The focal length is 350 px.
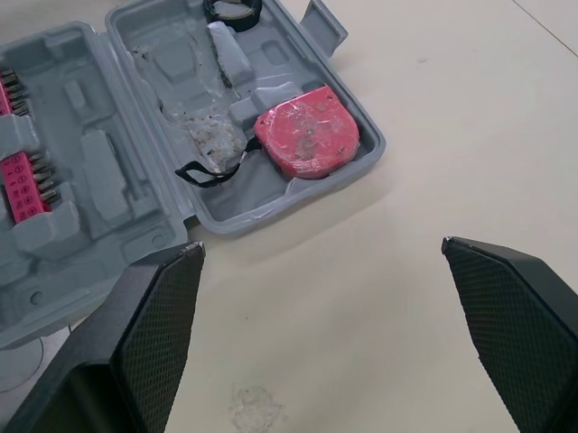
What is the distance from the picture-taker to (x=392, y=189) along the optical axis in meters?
0.23

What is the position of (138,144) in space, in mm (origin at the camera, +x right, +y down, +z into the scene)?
(-94, -44, 222)

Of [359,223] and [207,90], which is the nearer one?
[359,223]

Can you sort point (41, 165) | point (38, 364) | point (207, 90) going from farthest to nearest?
point (207, 90)
point (41, 165)
point (38, 364)

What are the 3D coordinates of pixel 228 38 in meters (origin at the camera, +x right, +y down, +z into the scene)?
(-0.044, -0.130, 0.259)

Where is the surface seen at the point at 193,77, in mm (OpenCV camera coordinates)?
(-70, -102, 262)

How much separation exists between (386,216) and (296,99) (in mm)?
95

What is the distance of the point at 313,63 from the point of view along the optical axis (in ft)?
0.84

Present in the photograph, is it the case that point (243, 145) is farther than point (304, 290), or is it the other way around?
point (243, 145)

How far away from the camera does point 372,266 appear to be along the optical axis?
8.28 inches

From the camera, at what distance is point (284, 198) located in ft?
0.68

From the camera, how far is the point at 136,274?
0.238ft

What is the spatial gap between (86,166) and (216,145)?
80 mm

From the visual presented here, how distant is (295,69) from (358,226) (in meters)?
0.13

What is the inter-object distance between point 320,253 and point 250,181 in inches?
2.47

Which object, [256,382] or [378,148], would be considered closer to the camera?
[256,382]

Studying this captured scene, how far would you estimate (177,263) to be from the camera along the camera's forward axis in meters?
0.08

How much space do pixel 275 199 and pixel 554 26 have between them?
29.0cm

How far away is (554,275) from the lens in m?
0.07

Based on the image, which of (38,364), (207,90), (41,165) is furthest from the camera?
(207,90)

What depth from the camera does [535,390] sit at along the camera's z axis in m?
0.07

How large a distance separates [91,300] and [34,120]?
0.14 metres

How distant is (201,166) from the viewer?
0.20m
